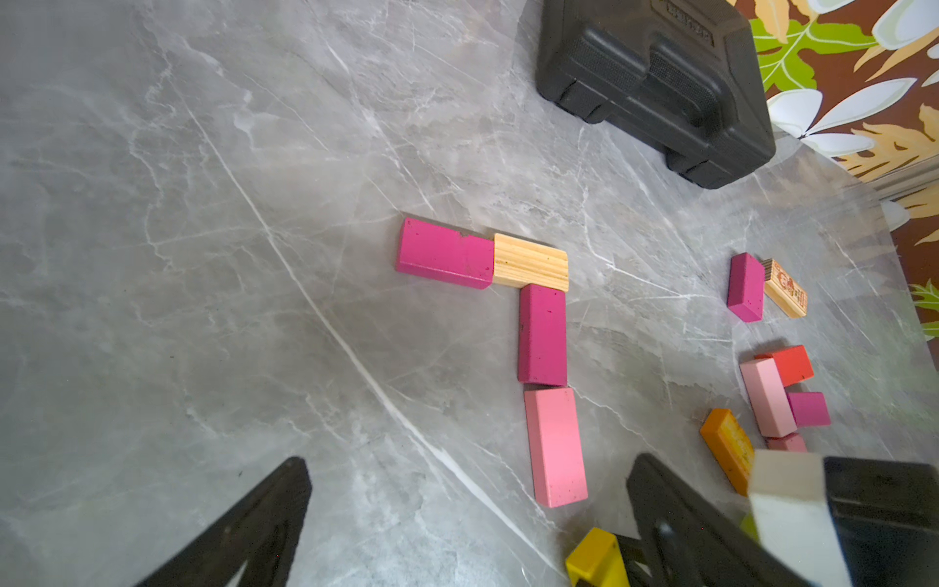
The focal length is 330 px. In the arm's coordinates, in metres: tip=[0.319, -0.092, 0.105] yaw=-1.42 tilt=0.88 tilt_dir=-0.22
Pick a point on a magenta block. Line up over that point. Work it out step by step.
Magenta block: at (541, 333)
Where the gripper would land: (397, 447)
Offset right in the picture ≈ 0.086 m
Offset up in the picture ≈ 0.061 m
Picture right, in the arm's axes = (cos(yaw), sin(yaw)) = (cos(-1.42), sin(-1.42)) = (0.150, -0.989)
Picture up, in the arm's axes = (-sin(yaw), cos(yaw)) = (0.989, 0.150)
Move = offset right × picture right + offset up × picture up = 0.086 × (0.150, -0.989) + 0.061 × (0.989, 0.150) = (0.073, -0.076) m
New position = tip + move = (0.319, -0.092) + (0.073, -0.076) = (0.392, -0.168) m
Length of the move = √(0.073² + (-0.076)²) = 0.105 m
Lined up before the move (within 0.02 m)? 0.105 ≥ 0.02, so no
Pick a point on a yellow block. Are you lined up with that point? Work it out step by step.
Yellow block: at (594, 556)
Where the gripper would land: (397, 447)
Offset right in the picture ≈ 0.109 m
Offset up in the picture ≈ -0.056 m
Picture right, in the arm's axes = (cos(yaw), sin(yaw)) = (cos(-1.42), sin(-1.42)) = (0.150, -0.989)
Picture up, in the arm's axes = (-sin(yaw), cos(yaw)) = (0.989, 0.150)
Move = offset right × picture right + offset up × picture up = 0.109 × (0.150, -0.989) + (-0.056) × (0.989, 0.150) = (-0.039, -0.116) m
New position = tip + move = (0.319, -0.092) + (-0.039, -0.116) = (0.280, -0.208) m
Length of the move = √((-0.039)² + (-0.116)²) = 0.122 m
Lined up (within 0.02 m)? 0.122 ≥ 0.02, so no
